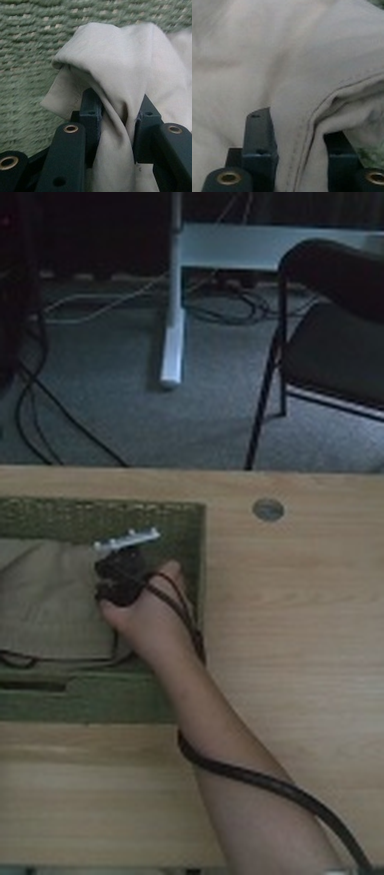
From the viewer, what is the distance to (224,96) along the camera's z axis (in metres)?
0.124

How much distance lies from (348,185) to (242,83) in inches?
2.77

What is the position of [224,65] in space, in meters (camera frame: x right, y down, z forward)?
(-0.029, -0.014, 0.133)

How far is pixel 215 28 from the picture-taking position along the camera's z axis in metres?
0.136

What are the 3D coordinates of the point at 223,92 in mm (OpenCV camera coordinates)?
(-28, -1, 125)

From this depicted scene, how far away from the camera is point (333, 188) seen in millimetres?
74

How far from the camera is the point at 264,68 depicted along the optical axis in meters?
0.127

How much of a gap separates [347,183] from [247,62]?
7.6 cm

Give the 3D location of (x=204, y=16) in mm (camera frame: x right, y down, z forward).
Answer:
(-39, -37, 136)

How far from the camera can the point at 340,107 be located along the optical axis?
0.285 feet

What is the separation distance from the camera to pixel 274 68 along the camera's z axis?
0.125 m

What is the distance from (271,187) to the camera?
0.242 ft

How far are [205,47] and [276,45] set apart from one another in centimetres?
3.4

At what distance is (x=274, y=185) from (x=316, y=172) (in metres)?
0.012

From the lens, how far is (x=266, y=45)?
13.0 cm

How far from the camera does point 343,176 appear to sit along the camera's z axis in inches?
2.94

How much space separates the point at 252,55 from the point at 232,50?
10 mm
